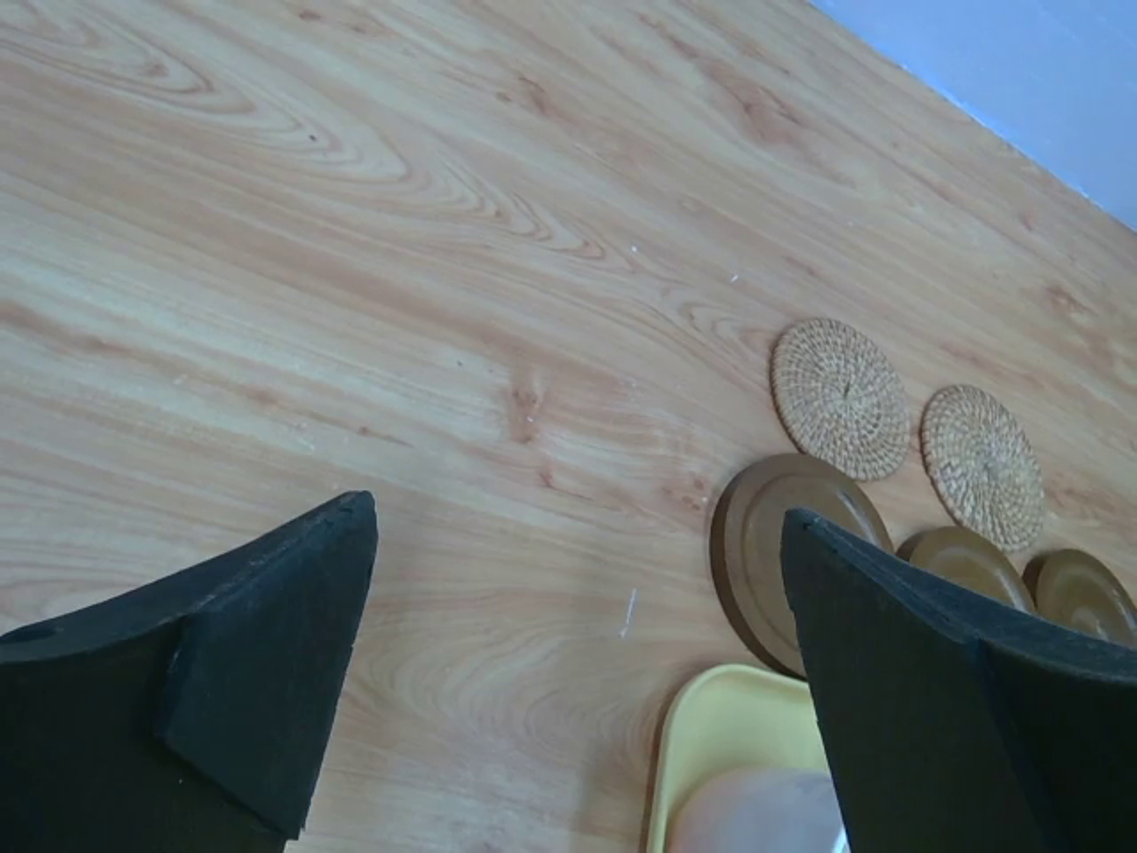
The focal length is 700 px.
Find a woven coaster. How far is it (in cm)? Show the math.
Position in the image: (839, 391)
Opposite edges: (813, 319), (866, 478)
Apparent span = sqrt((866 - 813)^2 + (478 - 319)^2) = 168 px
Physical span ≈ 9.4 cm
Distance from the camera = focal length * physical span / apparent span = 700 * 9.4 / 168 = 39.2 cm
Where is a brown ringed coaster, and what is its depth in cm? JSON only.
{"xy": [779, 484], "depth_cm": 33.9}
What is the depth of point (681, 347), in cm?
35.2
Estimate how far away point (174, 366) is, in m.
0.24
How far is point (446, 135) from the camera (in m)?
0.33
